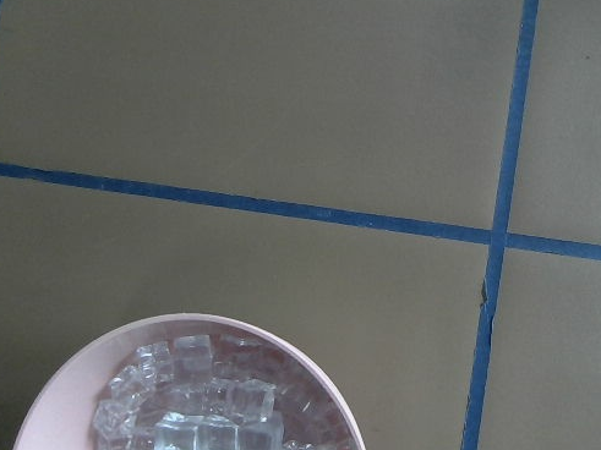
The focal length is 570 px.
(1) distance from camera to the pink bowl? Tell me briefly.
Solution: The camera is 13in from the pink bowl.
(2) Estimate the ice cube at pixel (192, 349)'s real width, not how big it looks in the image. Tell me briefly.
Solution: 1in wide.
